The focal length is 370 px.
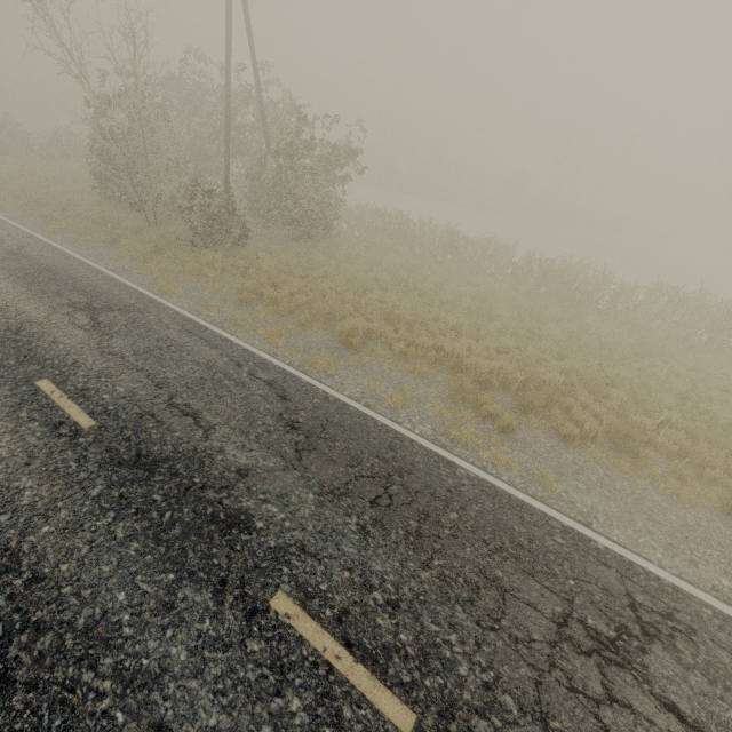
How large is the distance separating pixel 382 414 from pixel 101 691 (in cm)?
538

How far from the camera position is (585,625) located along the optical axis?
4.32 m

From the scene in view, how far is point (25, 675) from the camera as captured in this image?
3.24 metres

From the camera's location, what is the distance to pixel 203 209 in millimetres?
14008

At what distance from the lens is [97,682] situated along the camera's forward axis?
3264 millimetres

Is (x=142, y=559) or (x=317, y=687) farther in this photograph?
(x=142, y=559)

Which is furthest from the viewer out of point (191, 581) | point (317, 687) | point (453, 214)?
point (453, 214)

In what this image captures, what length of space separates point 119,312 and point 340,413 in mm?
6453

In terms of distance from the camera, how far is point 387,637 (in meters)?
3.88

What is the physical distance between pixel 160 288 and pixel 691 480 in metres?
14.1

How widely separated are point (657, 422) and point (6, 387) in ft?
43.8

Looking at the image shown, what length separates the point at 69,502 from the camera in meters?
4.65

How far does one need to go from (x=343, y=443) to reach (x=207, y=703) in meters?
3.68

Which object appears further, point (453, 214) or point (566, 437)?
point (453, 214)

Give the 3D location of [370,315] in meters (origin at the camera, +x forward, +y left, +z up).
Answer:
(11.63, -0.13, 1.62)

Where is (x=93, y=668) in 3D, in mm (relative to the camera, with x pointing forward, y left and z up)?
(3336, 2486, -2757)

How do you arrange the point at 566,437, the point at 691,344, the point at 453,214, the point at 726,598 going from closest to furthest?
1. the point at 726,598
2. the point at 566,437
3. the point at 691,344
4. the point at 453,214

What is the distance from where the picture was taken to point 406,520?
518 centimetres

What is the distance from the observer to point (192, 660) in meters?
3.48

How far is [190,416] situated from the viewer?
6305mm

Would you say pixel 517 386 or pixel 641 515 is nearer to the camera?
pixel 641 515

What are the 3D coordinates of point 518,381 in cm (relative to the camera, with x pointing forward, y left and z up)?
(925, -386, -39)
